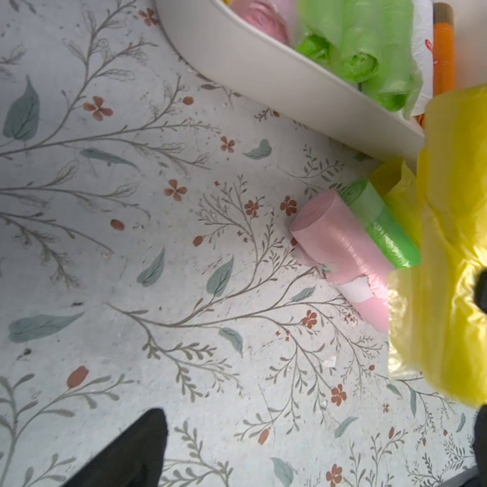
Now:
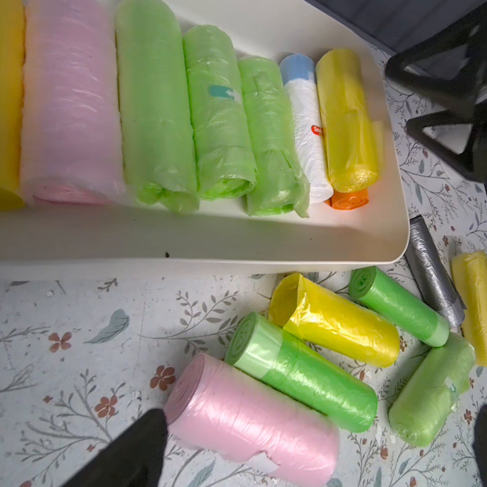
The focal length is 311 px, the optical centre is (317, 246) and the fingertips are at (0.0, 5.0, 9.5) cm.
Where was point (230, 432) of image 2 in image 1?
[346, 250]
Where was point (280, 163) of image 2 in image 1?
[402, 56]
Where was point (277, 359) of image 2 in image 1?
[379, 217]
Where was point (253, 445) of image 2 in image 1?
[360, 268]
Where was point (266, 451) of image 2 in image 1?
[368, 277]
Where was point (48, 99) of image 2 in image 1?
out of view
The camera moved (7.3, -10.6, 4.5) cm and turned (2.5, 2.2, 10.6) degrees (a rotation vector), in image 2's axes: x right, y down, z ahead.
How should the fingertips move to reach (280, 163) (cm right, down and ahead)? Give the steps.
Match in image 1: (402, 56)
Lens distortion: small, but non-square pixels can throw off triangulation
Depth by eye ≈ 27.3 cm
Right of the camera ≈ -3.3 cm
Down from the camera ≈ -6.9 cm
From the fingertips = (right, down, depth) - fingertips = (-3.3, -6.9, 27.3) - (0.0, 5.0, 9.5) = (-3.3, -11.9, 17.8) cm
Would closing now pinch that exact spot? no
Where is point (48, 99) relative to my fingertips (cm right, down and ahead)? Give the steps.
Match in image 1: out of view, so can't triangulate
Depth by eye ≈ 18.3 cm
Right of the camera ≈ -15.9 cm
Down from the camera ≈ -8.1 cm
From the fingertips = (right, down, depth) - fingertips = (-15.9, -8.1, 18.3) - (0.0, 5.0, 9.5) = (-15.9, -13.1, 8.8) cm
Would closing now pinch that exact spot? no
